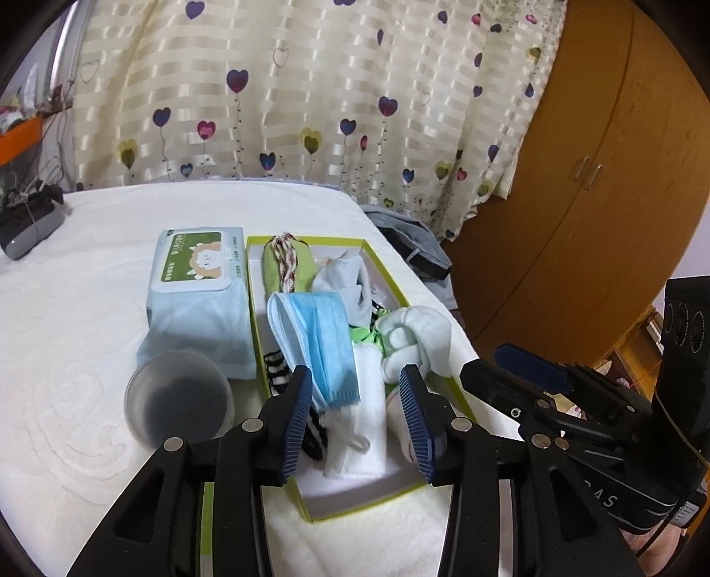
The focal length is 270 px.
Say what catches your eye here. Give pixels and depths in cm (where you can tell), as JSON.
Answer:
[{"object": "blue face mask", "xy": [317, 329], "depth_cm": 17.4}, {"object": "clear plastic cup", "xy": [180, 404]}, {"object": "green-rimmed box", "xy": [380, 270], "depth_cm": 31.9}, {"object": "wooden wardrobe", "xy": [599, 200]}]

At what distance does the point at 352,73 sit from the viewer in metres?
0.493

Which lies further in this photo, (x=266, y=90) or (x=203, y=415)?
(x=266, y=90)

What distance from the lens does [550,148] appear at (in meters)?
0.624

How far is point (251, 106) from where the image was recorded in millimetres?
481

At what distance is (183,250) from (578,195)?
3.158 feet

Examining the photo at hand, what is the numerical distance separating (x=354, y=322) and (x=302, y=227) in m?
0.233

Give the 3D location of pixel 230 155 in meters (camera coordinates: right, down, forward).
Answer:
(-0.315, -0.374, 0.575)

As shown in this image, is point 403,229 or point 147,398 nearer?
point 147,398

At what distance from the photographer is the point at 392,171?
80.0 cm

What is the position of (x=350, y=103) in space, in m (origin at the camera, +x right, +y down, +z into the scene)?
(-0.009, -0.498, 0.557)

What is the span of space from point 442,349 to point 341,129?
621 mm

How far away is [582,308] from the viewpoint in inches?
24.61

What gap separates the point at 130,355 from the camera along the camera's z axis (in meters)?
0.175

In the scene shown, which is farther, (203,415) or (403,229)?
(403,229)

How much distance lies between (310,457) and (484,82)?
1026 mm

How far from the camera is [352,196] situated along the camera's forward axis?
835 millimetres

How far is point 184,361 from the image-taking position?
0.139m
